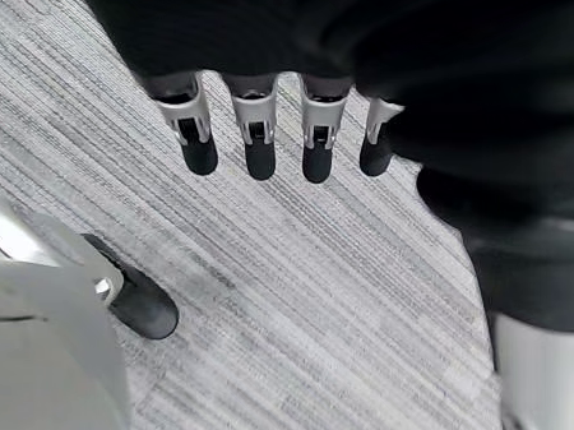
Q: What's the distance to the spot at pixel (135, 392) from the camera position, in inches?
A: 21.4 inches or so.
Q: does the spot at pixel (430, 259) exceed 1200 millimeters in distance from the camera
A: no
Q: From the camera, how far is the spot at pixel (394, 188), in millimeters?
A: It's about 624 millimeters away.
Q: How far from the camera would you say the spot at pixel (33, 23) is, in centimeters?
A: The depth is 58.6 centimeters.
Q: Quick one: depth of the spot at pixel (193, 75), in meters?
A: Somewhere near 0.127 meters.
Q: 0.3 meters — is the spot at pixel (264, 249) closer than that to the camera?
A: no
